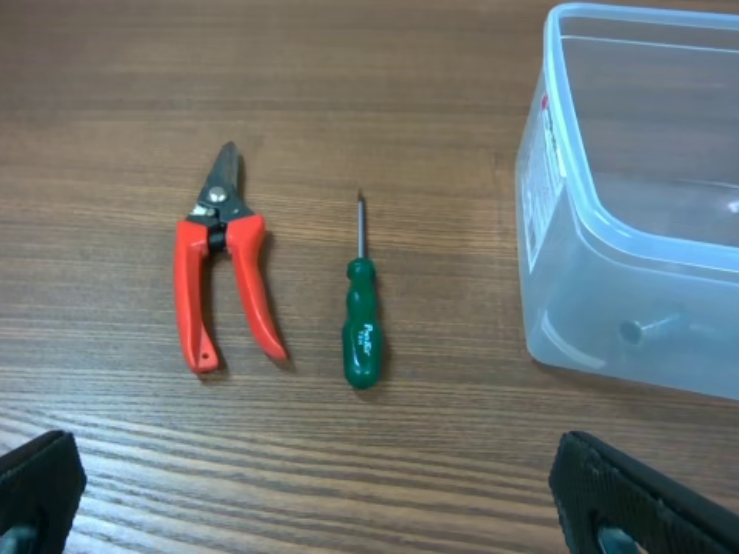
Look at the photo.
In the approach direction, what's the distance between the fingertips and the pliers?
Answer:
0.199 meters.
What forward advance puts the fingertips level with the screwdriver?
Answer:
0.130 meters.
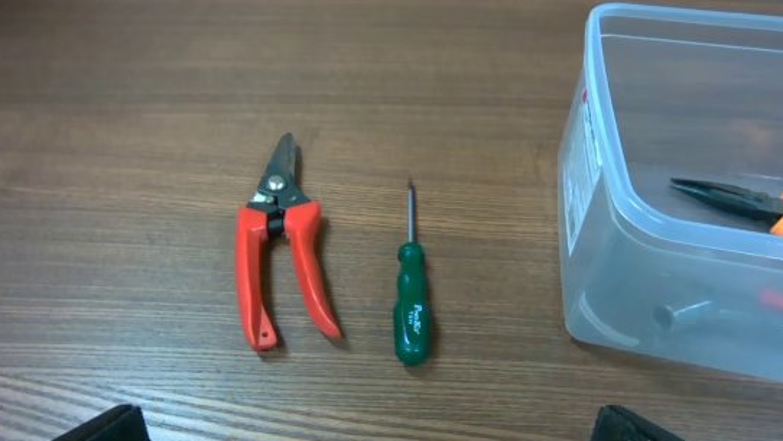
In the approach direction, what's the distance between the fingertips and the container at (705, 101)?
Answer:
0.234 meters.
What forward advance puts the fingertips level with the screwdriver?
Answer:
0.129 meters.
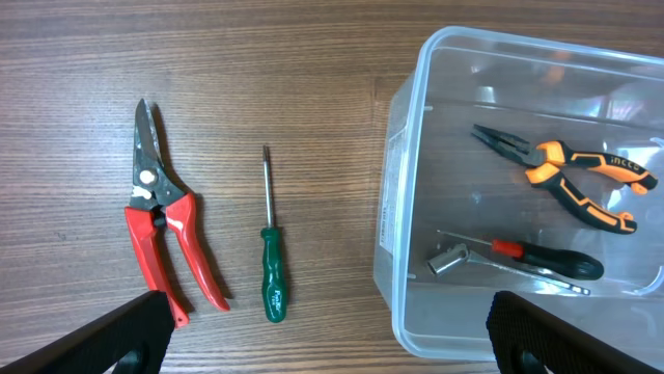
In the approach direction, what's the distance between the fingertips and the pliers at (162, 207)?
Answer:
0.151 meters.
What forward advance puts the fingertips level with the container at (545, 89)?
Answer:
0.185 meters.
